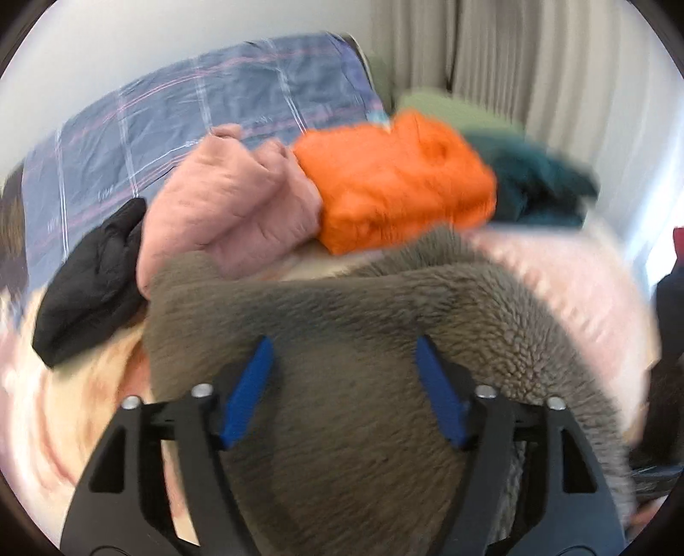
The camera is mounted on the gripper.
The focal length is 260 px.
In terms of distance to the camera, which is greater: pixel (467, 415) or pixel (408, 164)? pixel (408, 164)
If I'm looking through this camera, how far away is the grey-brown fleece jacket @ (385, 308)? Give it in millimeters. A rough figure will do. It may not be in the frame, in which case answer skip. 131
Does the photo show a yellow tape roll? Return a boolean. False
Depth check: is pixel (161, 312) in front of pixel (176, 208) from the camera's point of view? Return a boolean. True
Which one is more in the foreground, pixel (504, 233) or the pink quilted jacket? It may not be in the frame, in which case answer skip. pink quilted jacket
